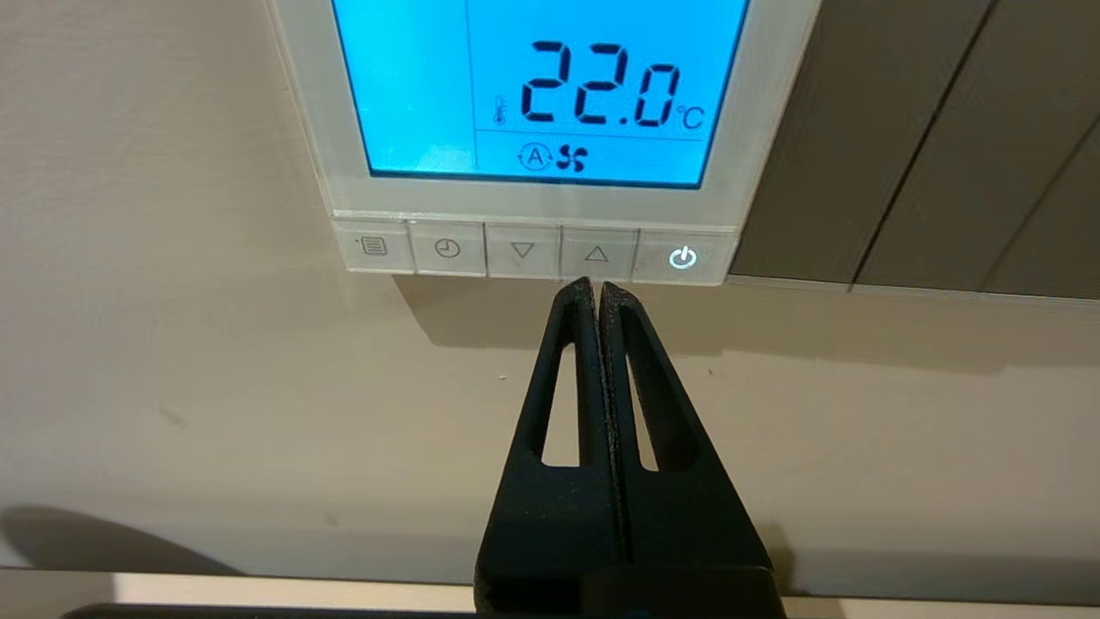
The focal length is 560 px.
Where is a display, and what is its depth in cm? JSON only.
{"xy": [563, 91], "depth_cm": 9.7}
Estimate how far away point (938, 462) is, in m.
0.22
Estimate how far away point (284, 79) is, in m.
0.11
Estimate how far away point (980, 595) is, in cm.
31.1
